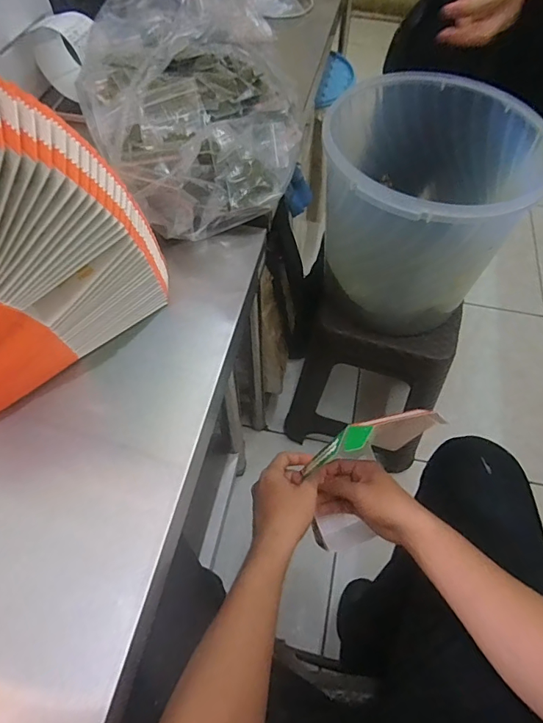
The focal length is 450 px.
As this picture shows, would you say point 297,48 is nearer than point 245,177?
No

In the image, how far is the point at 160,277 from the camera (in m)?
0.478

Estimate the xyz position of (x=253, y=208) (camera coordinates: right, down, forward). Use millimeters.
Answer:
(-22, -190, 554)

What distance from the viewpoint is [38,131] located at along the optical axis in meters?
0.314

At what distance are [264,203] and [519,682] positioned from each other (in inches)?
22.75

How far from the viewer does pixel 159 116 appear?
0.526 m

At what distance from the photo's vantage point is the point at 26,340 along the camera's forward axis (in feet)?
1.287

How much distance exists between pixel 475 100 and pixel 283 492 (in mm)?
706

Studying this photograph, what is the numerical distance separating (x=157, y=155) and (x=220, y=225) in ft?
0.335

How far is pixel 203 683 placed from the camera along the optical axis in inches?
14.72

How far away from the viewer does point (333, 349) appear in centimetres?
89.8

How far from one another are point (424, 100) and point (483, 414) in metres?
0.877

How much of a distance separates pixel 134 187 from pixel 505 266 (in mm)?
1493

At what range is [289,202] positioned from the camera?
927 mm

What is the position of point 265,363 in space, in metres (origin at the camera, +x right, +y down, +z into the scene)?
(-0.012, 0.004, 1.019)

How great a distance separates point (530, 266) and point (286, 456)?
1432mm

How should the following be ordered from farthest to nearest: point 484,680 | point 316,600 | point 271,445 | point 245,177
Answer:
1. point 271,445
2. point 316,600
3. point 245,177
4. point 484,680

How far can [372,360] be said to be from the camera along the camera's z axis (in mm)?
879

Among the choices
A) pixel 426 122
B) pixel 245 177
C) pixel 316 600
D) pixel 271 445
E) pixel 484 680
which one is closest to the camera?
pixel 484 680

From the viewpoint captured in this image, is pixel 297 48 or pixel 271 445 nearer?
pixel 297 48

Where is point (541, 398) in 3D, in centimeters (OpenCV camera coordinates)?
(81.7, 11.2, 132.0)

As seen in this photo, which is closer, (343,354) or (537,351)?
(343,354)

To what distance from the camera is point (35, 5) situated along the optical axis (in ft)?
2.012
